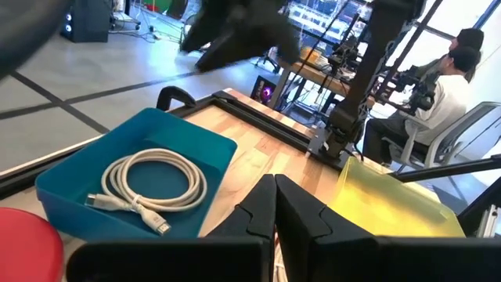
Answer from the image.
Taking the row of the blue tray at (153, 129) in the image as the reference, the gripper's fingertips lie below it.
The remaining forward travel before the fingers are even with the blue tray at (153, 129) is 37.8 cm.
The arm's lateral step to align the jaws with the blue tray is 20.4 cm left.
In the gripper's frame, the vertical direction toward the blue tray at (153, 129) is down.
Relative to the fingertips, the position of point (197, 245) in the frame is lower.
